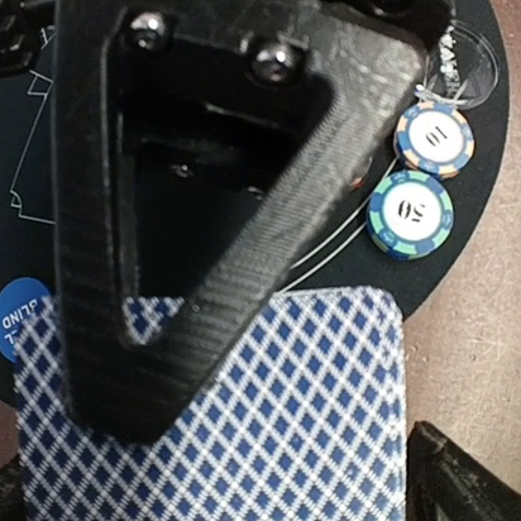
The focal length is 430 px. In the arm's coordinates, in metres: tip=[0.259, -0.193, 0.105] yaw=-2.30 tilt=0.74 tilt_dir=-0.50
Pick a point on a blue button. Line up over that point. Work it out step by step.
Blue button: at (20, 299)
Spot straight below the gripper: (243, 450)
Error right in the image ≈ -0.144 m
Error up in the image ≈ 0.047 m
Image right, in the arm's axes = (cos(yaw), sin(yaw)) = (cos(-2.30), sin(-2.30)) = (-0.666, -0.746)
Image up, in the arm's axes = (-sin(yaw), cos(yaw)) = (0.746, -0.666)
Move = error right × image right + error up × image up = -0.144 × (-0.666, -0.746) + 0.047 × (0.746, -0.666) = (0.131, 0.076) m
New position = tip + move = (0.259, -0.193) + (0.131, 0.076) = (0.390, -0.117) m
Length of the move = √(0.131² + 0.076²) = 0.151 m
Lined up to begin with (within 0.02 m)? 0.151 ≥ 0.02, so no
